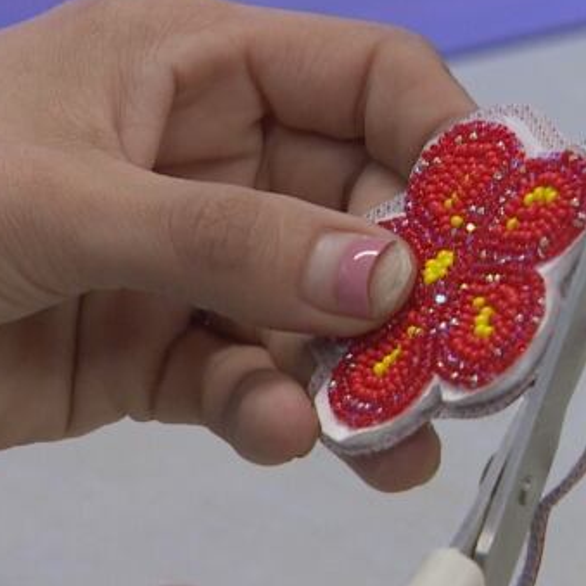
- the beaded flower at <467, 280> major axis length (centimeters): 6.2
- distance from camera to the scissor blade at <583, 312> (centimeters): 51.4
